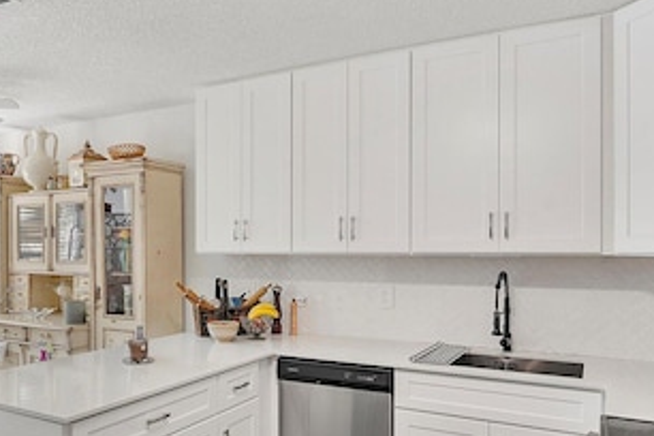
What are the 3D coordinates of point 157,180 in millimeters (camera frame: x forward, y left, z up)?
(4007, 1163, 244)

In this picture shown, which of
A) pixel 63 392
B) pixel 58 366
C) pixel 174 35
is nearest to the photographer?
pixel 63 392

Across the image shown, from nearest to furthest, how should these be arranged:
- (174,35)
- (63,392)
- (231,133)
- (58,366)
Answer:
(63,392) < (58,366) < (174,35) < (231,133)

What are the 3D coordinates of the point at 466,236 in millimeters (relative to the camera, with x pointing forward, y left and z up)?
(3009, -655, -100)

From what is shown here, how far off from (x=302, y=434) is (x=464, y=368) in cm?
88

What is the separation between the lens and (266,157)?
11.5ft

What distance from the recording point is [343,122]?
3335 mm

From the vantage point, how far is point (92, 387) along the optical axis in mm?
2152

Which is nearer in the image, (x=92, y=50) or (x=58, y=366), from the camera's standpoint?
(x=58, y=366)

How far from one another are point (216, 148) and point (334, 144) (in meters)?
0.79

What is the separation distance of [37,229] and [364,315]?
2.65 metres

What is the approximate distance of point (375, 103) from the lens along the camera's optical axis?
3267 mm

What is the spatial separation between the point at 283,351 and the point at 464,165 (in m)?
1.29

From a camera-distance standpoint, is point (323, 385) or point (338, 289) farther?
point (338, 289)

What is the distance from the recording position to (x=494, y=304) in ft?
10.6

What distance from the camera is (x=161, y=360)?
9.07 feet

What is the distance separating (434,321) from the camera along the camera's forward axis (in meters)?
3.38

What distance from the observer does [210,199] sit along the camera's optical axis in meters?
3.69

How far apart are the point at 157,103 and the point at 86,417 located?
2835 millimetres

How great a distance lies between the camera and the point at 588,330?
307cm

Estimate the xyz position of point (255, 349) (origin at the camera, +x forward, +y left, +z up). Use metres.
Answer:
(3.13, 0.39, -0.70)

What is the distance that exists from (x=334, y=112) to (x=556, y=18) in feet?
3.67

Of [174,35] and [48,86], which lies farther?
[48,86]
